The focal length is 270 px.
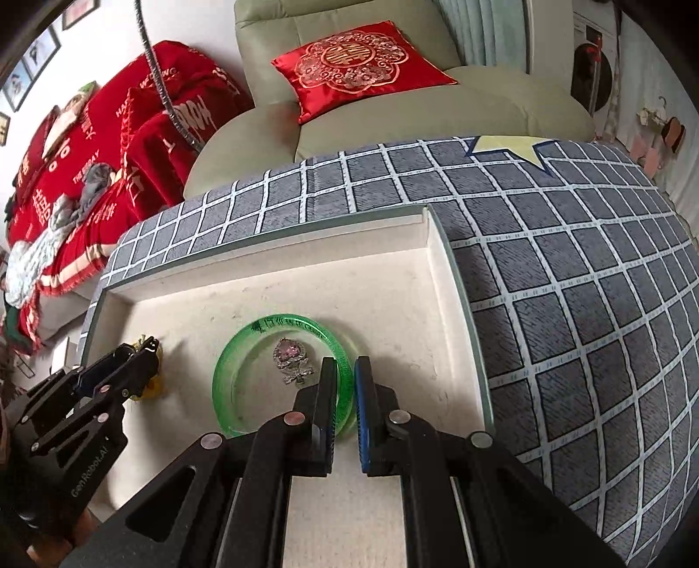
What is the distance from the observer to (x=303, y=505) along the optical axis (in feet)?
0.336

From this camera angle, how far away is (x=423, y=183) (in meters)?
0.192

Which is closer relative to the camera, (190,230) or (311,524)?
(311,524)

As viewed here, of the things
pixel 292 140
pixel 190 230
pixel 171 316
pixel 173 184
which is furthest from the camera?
pixel 173 184

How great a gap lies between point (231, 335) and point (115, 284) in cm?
14.7

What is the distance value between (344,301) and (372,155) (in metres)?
0.155

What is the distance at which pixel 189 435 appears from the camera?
0.131 m

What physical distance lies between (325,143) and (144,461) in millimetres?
540

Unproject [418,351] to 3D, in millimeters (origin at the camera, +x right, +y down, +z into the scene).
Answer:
(39, 27, 130)

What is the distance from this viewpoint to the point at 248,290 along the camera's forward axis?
0.567 feet

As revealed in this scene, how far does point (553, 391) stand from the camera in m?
0.101

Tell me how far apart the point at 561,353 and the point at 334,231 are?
0.481 feet

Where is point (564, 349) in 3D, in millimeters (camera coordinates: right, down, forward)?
(122, 28, 108)

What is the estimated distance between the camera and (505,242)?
14.9 centimetres

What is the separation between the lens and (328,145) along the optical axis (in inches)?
17.44

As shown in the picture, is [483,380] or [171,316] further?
[171,316]

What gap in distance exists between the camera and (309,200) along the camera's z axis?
0.693ft

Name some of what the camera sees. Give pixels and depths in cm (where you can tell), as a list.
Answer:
- pink-stone pendant (290, 356): 13.6 cm
- green bangle (245, 349)
